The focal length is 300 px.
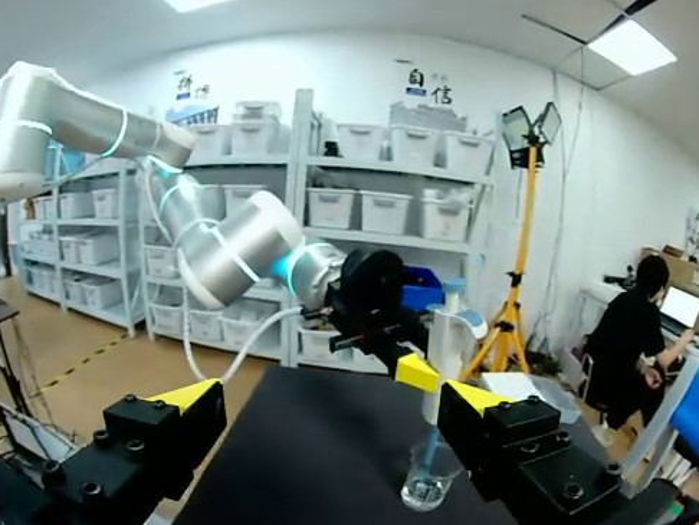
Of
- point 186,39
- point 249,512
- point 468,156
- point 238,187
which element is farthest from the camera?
point 186,39

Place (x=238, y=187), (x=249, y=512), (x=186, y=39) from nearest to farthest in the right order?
(x=249, y=512)
(x=238, y=187)
(x=186, y=39)

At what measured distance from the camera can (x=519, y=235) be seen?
6.967 feet

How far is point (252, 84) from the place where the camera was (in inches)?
82.07

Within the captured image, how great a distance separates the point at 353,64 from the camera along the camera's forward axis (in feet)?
6.59

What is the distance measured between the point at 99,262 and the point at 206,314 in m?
1.32

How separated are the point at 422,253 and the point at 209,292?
2.05 m

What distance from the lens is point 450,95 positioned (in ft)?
6.55

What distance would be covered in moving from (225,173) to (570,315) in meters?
3.18

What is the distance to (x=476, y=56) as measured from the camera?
6.248ft

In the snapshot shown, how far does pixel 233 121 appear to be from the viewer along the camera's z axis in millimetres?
1713

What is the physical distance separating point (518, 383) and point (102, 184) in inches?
133.70

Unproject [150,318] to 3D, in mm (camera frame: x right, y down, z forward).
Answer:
(-1536, 419, 1954)

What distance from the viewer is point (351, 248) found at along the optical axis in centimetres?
232.7

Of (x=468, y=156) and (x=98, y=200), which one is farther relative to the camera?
(x=98, y=200)

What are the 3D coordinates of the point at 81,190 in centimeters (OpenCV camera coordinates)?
(-283.4, -82.3, 222.3)

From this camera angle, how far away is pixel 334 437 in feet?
1.40

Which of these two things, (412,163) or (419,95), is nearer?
(412,163)

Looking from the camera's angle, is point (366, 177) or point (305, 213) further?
point (366, 177)

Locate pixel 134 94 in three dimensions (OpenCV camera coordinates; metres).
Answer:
(-2.119, -1.741, 2.130)

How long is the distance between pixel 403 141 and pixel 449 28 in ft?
4.01

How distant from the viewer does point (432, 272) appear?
210.1 cm

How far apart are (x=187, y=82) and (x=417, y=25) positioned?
201.3cm
